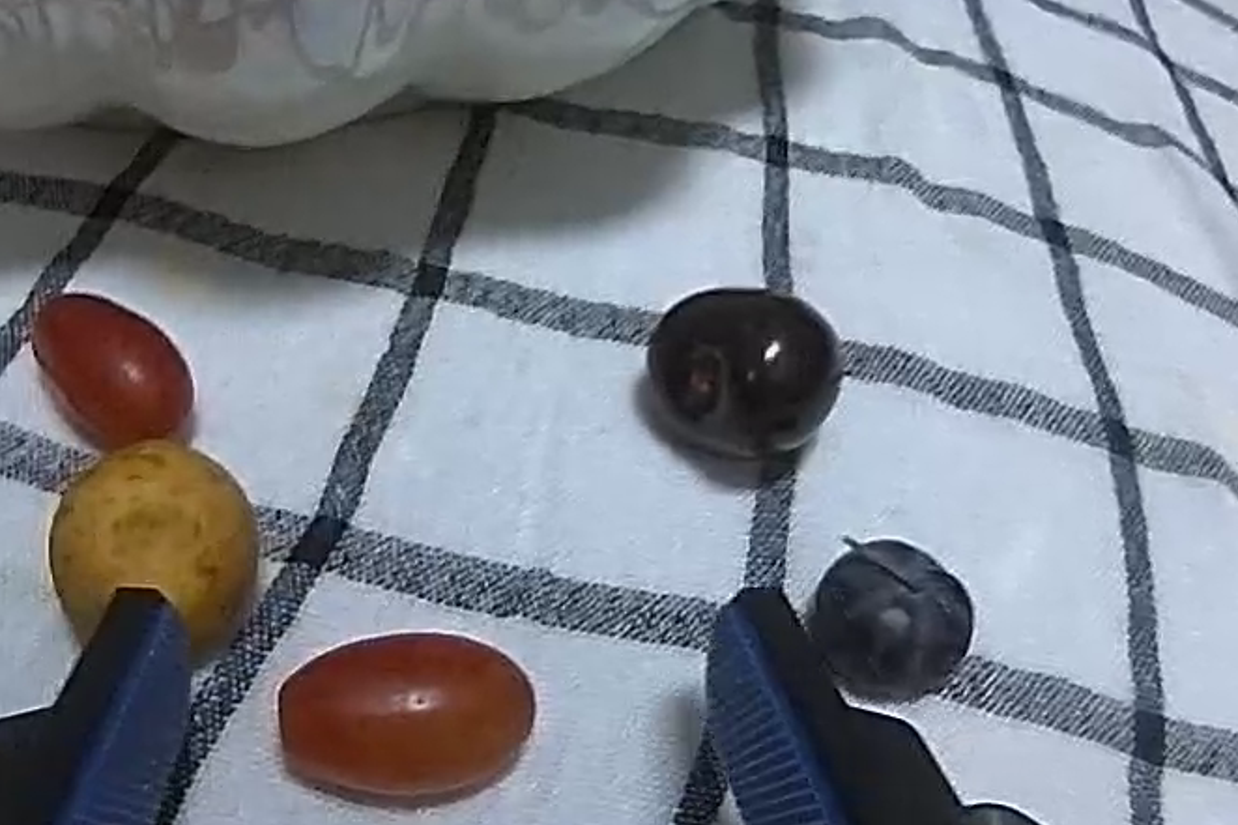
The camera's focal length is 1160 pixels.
1. Would the dark cherry at pixel (747, 373) make it through a 2 in-wide passage? Answer yes or no.
yes
2. How far into the scene is the dark cherry at pixel (747, 373), counting from the camera?
6.0 in
3. Estimate the camera's range to the blueberry at pixel (892, 610).
5.3 in
4. How far apart are the blueberry at pixel (892, 610) and the dark cherry at pixel (747, 373) in real space, point to point?
1.5 in
